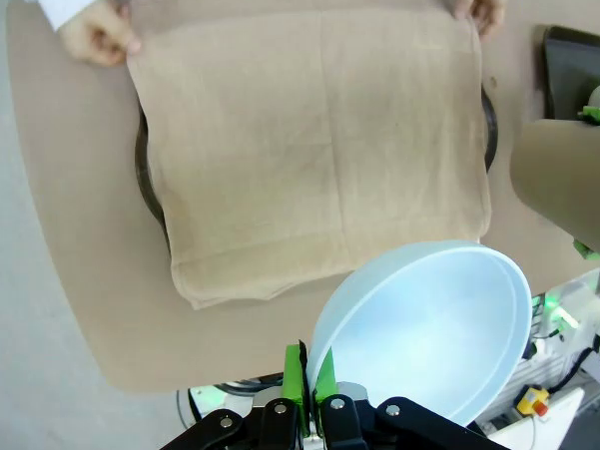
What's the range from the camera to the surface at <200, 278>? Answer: It's roughly 0.403 meters from the lens.
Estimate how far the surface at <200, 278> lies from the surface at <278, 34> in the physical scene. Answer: I get 0.284 meters.
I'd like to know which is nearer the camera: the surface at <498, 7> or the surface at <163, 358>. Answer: Closer: the surface at <498, 7>
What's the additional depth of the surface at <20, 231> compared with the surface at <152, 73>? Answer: Around 0.843 meters deeper.
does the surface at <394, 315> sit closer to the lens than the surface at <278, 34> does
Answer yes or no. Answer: Yes.
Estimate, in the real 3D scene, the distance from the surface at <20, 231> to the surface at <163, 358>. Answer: ~1.217 meters
